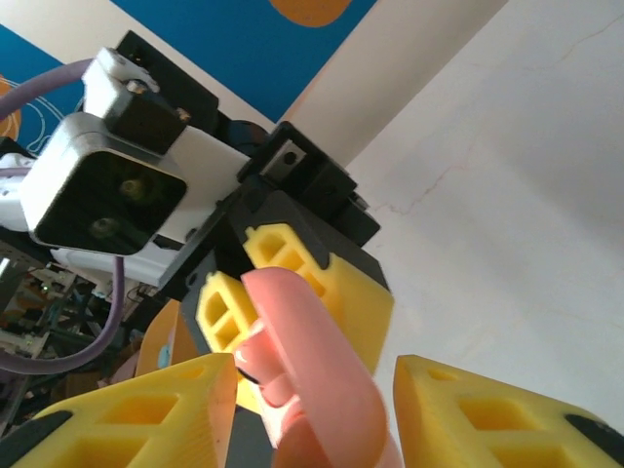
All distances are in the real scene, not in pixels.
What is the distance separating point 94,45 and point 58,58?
0.194 ft

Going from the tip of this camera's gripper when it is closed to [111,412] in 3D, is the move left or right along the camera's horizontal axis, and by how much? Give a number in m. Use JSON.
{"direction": "left", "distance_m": 0.035}

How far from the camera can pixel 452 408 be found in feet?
0.213

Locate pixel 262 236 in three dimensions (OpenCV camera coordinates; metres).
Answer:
(-0.017, 0.001, 0.141)

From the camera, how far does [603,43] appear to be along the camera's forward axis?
0.399 m

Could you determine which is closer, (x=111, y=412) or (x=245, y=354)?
(x=111, y=412)

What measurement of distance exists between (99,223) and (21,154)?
327 mm

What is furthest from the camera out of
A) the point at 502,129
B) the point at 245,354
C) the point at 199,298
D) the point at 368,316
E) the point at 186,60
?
the point at 186,60

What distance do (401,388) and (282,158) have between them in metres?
0.109

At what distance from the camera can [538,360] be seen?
12.15 inches

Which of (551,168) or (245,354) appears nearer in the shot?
(245,354)

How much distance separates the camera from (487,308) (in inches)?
14.30

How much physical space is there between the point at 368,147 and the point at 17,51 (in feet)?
1.832

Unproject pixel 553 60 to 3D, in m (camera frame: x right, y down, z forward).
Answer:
(0.284, -0.199, 0.439)

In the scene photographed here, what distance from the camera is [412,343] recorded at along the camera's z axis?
0.409 metres

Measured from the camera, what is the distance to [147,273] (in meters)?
0.432

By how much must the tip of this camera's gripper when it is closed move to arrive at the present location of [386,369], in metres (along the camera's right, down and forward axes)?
(0.084, 0.117, 0.327)

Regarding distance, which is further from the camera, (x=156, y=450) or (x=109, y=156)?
(x=109, y=156)

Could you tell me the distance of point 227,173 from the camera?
17.1cm

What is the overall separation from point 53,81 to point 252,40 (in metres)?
0.512

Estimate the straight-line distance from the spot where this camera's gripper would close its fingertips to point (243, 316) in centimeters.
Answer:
4.9

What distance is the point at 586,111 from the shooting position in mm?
378

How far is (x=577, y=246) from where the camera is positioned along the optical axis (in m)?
0.325

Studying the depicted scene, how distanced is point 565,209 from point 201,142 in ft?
1.116

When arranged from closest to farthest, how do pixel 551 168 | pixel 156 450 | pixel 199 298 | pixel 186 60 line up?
1. pixel 156 450
2. pixel 199 298
3. pixel 551 168
4. pixel 186 60

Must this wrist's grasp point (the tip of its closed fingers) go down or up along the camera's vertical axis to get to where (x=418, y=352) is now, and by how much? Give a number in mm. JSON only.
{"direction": "down", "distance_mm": 91}

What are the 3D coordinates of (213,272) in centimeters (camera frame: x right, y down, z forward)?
(-3.8, 1.6, 15.2)
